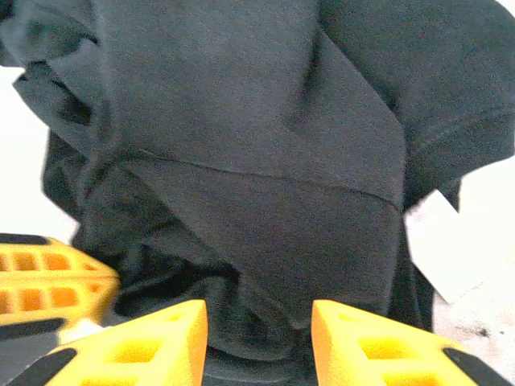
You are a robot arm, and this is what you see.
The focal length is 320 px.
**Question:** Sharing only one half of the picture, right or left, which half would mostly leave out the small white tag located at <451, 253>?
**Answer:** left

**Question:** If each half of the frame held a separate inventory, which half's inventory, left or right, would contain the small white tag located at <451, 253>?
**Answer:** right

